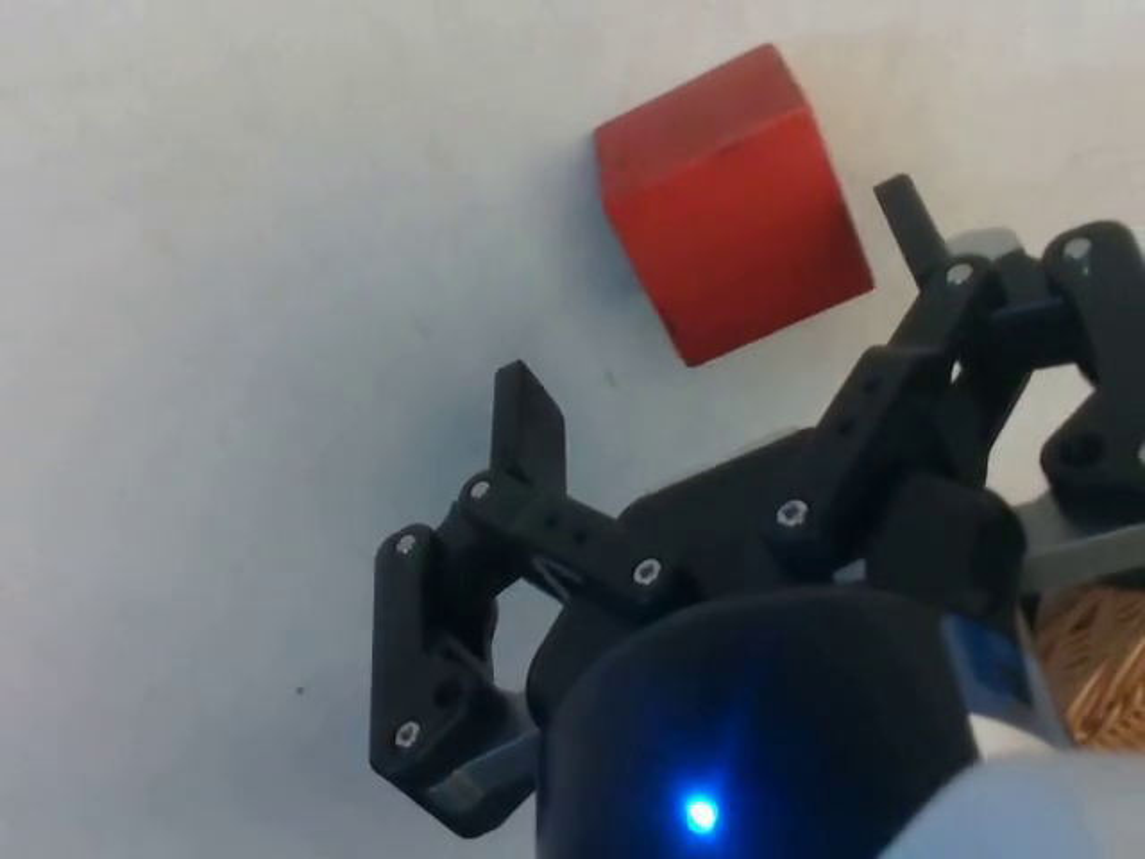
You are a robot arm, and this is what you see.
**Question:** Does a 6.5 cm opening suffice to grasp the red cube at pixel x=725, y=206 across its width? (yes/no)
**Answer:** yes

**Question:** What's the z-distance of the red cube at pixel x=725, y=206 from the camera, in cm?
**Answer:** The camera is 24 cm from the red cube at pixel x=725, y=206.

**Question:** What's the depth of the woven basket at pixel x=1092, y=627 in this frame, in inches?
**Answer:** Roughly 14 in.

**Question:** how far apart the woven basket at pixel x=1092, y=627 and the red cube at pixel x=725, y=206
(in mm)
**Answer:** Roughly 199 mm.

